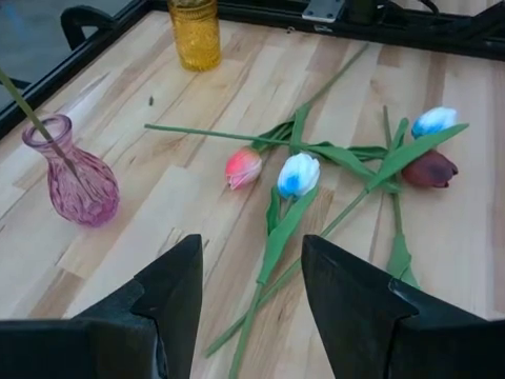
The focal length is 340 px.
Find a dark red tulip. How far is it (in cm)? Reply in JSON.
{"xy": [431, 170], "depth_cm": 31.3}
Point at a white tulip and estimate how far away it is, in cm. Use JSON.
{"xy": [300, 172], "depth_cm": 32.0}
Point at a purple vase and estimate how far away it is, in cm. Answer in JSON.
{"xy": [83, 193], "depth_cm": 29.5}
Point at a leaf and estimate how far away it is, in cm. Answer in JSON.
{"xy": [286, 226], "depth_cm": 30.0}
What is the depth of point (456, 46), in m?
0.46
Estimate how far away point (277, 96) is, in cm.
44.1
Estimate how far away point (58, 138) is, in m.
0.26
